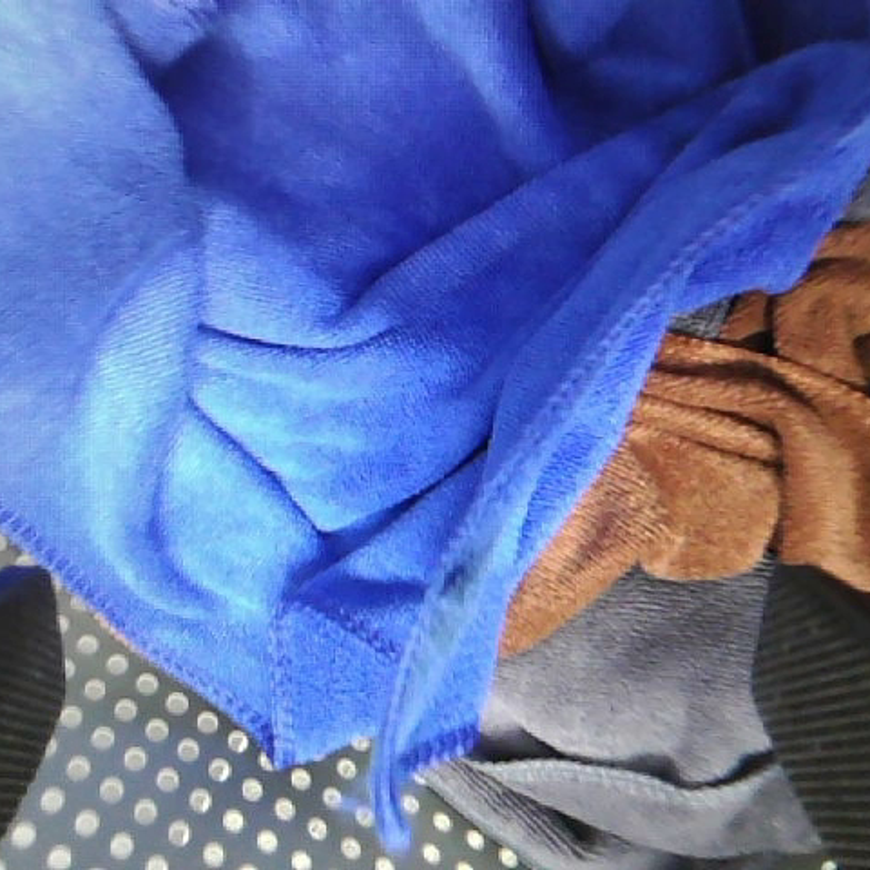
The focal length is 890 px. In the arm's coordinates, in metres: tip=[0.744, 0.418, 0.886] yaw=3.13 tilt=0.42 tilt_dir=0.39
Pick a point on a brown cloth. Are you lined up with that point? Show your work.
Brown cloth: pixel (814, 454)
Where the gripper would land: (490, 486)
Offset right in the picture ≈ 0.053 m
Offset up in the picture ≈ -0.014 m, ignoring height (the point only appears above the landing spot because of the viewpoint)
Picture right, in the arm's axes = (cos(yaw), sin(yaw)) = (cos(3.13), sin(3.13)) = (-1.000, 0.012)
Picture up, in the arm's axes = (-sin(yaw), cos(yaw)) = (-0.012, -1.000)
Move = offset right * picture right + offset up * picture up = 0.053 * (-1.000, 0.012) + (-0.014) * (-0.012, -1.000) = (-0.053, 0.015) m
New position = tip + move = (0.744, 0.418) + (-0.053, 0.015) = (0.691, 0.433) m
Distance to move = sqrt((-0.053)^2 + 0.015^2) = 0.055 m
Lined up (within 0.02 m)? 0.055 >= 0.02, so no
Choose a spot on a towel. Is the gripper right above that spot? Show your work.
Towel: pixel (309, 307)
Where the gripper would land: (490, 486)
Offset right in the picture ≈ -0.049 m
Offset up in the picture ≈ 0.011 m
Picture right, in the arm's axes = (cos(yaw), sin(yaw)) = (cos(3.13), sin(3.13)) = (-1.000, 0.012)
Picture up, in the arm's axes = (-sin(yaw), cos(yaw)) = (-0.012, -1.000)
Move = offset right * picture right + offset up * picture up = -0.049 * (-1.000, 0.012) + 0.011 * (-0.012, -1.000) = (0.049, -0.012) m
New position = tip + move = (0.744, 0.418) + (0.049, -0.012) = (0.793, 0.406) m
Distance to move = sqrt(0.049^2 + (-0.012)^2) = 0.050 m
Lined up (within 0.02 m)? 0.050 >= 0.02, so no
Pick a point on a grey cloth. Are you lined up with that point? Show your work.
Grey cloth: pixel (613, 724)
Where the gripper would land: (490, 486)
Offset right in the picture ≈ 0.025 m
Offset up in the picture ≈ -0.088 m
Picture right, in the arm's axes = (cos(yaw), sin(yaw)) = (cos(3.13), sin(3.13)) = (-1.000, 0.012)
Picture up, in the arm's axes = (-sin(yaw), cos(yaw)) = (-0.012, -1.000)
Move = offset right * picture right + offset up * picture up = 0.025 * (-1.000, 0.012) + (-0.088) * (-0.012, -1.000) = (-0.024, 0.088) m
New position = tip + move = (0.744, 0.418) + (-0.024, 0.088) = (0.720, 0.506) m
Distance to move = sqrt((-0.024)^2 + 0.088^2) = 0.091 m
Lined up (within 0.02 m)? 0.091 >= 0.02, so no
